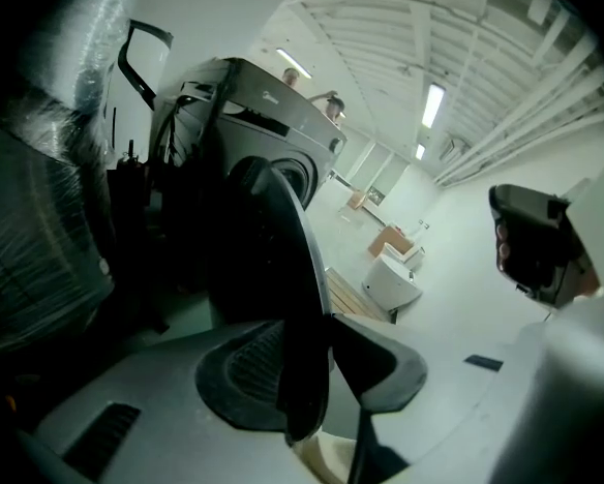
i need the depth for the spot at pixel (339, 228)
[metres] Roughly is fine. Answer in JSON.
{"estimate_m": 3.00}

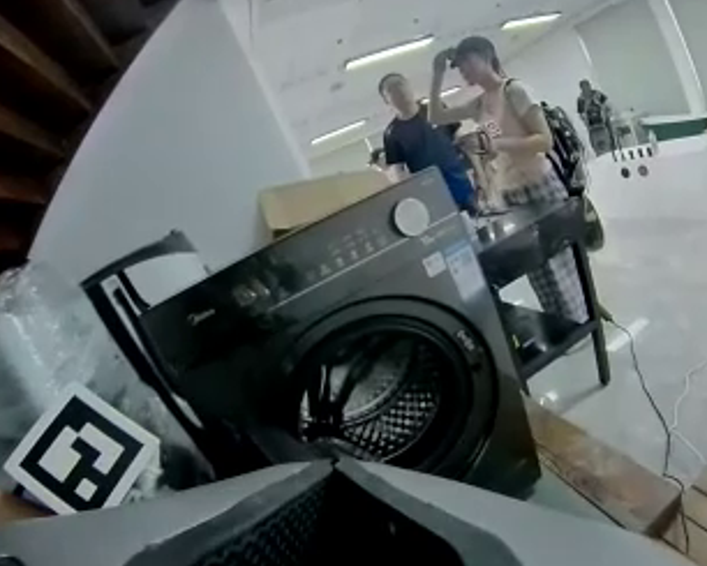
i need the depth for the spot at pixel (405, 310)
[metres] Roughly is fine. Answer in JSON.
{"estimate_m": 0.61}

